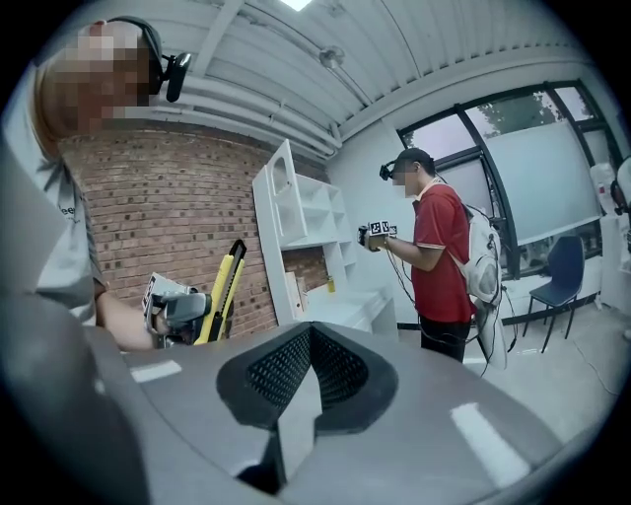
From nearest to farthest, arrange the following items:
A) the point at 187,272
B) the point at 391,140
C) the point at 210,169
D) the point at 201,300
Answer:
the point at 201,300, the point at 187,272, the point at 210,169, the point at 391,140

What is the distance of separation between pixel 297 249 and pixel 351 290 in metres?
0.673

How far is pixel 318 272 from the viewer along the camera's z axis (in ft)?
5.300

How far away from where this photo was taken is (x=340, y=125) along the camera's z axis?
1750 mm

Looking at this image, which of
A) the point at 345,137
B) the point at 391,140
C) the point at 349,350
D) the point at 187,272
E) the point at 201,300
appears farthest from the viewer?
the point at 345,137

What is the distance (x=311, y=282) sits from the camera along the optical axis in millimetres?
1515

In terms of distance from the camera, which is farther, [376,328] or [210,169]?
[376,328]

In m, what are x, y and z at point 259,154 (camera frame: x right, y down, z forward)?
(-0.571, -0.998, 1.353)

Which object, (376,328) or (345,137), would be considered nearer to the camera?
(376,328)

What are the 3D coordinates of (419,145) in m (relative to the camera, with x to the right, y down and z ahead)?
(1.367, -1.357, 1.462)

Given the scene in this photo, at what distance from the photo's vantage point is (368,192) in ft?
5.726

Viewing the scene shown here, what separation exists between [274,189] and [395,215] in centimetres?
134.4

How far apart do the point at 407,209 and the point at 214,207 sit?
73.75 inches

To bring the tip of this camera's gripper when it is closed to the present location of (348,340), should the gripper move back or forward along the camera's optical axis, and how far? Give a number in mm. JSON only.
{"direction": "back", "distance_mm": 31}

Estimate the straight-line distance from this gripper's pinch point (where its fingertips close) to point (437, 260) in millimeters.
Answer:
638

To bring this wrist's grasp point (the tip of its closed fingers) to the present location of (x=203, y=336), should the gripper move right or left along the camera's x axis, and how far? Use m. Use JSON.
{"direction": "left", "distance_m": 0.133}

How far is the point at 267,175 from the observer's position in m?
1.010

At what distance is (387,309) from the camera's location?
1429 millimetres

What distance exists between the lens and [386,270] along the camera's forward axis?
1.685 meters

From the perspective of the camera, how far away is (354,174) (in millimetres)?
1836

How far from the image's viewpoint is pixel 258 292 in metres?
1.135

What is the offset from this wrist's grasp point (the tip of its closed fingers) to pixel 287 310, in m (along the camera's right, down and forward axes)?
(-0.183, 0.374, 0.893)

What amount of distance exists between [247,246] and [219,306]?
1.068 metres

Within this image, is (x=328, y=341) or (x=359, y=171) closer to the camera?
(x=328, y=341)

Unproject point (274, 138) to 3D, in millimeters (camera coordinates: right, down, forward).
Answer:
(-449, -1256, 1425)

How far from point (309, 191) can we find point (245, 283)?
106.8 cm

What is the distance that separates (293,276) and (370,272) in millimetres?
1183
